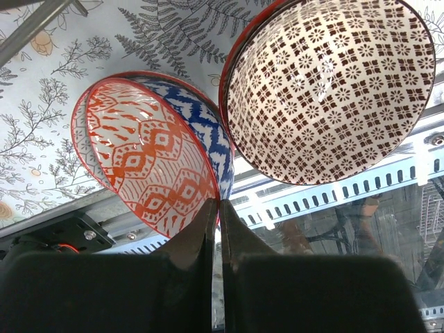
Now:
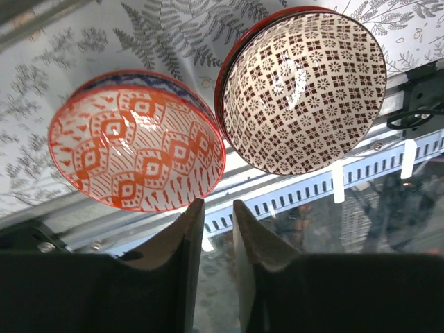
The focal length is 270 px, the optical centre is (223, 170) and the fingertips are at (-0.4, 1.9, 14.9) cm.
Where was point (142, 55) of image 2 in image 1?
[146, 58]
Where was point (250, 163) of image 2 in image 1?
[268, 175]
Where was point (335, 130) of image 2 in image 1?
[371, 127]
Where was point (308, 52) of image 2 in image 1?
[330, 36]
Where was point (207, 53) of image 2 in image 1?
[213, 48]
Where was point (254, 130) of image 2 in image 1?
[273, 135]
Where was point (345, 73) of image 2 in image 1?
[379, 58]
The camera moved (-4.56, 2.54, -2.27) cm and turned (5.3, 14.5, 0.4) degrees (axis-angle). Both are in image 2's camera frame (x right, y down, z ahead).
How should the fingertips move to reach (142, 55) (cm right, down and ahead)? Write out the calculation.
Same point in image 1: (146, 58)
Lens distortion: small
Corrected for the turn = (146, 58) rotated by (-5.3, -14.5, -0.4) degrees = (68, 76)
Shift in x = 68 - 142 = -74 px
Pixels from centre = 68 - 223 = -155 px
Depth = (focal length · move right - pixels from centre · move ahead) / shift = (270 · (-4.56) - (-155) · (-2.27)) / (-74) = (-1231.2 - 351.85) / (-74) = -1583.05 / (-74) = 21.4 cm
Right of the camera = (x - centre x) · depth / focal length = (142 - 223) · 21.4 / 270 = -6.4 cm
Down from the camera = (y - centre y) · depth / focal length = (55 - 170) · 21.4 / 270 = -9.1 cm
From the fingertips = (right, down, depth) - fingertips = (-6.4, -9.1, 21.4) - (-0.4, 1.9, 14.9) = (-6.0, -11.0, 6.5) cm
Would closing now pinch that exact spot? no
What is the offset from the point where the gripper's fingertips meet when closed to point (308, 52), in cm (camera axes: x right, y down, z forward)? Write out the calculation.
Same point in image 1: (330, 36)
Lens distortion: small
Corrected for the turn = (330, 36) rotated by (-5.3, -14.5, -0.4) degrees = (253, 73)
Shift in x = 253 - 308 = -55 px
Pixels from centre = 253 - 223 = 30 px
Depth = (focal length · move right - pixels from centre · move ahead) / shift = (270 · (-4.56) - 30 · (-2.27)) / (-55) = (-1231.2 - (-68.1)) / (-55) = -1163.1 / (-55) = 21.1 cm
Right of the camera = (x - centre x) · depth / focal length = (308 - 223) · 21.1 / 270 = 6.6 cm
Down from the camera = (y - centre y) · depth / focal length = (52 - 170) · 21.1 / 270 = -9.2 cm
From the fingertips = (right, down, depth) - fingertips = (6.6, -9.2, 21.1) - (-0.4, 1.9, 14.9) = (7.0, -11.1, 6.2) cm
Would closing now pinch that exact spot? no
